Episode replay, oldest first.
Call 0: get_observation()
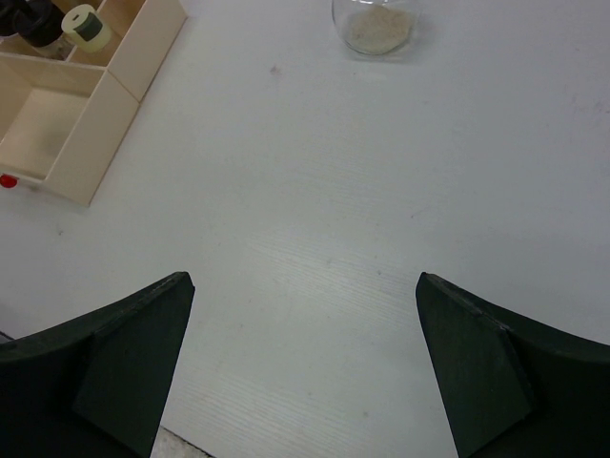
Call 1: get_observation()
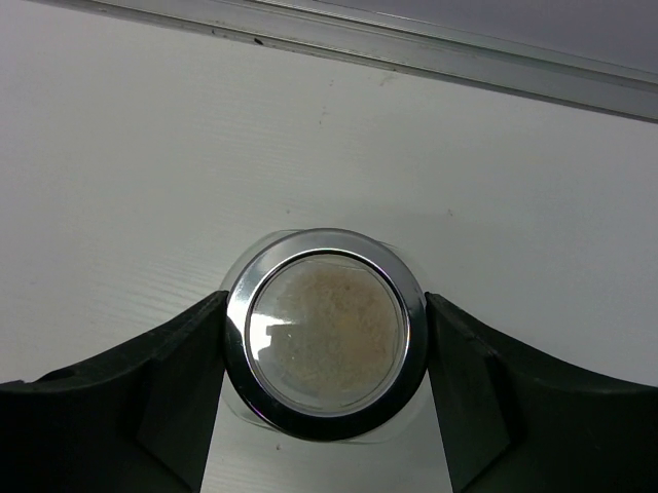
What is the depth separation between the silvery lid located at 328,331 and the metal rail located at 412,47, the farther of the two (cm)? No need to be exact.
16 centimeters
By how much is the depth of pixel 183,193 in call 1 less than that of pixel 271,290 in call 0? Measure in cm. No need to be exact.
14 centimeters
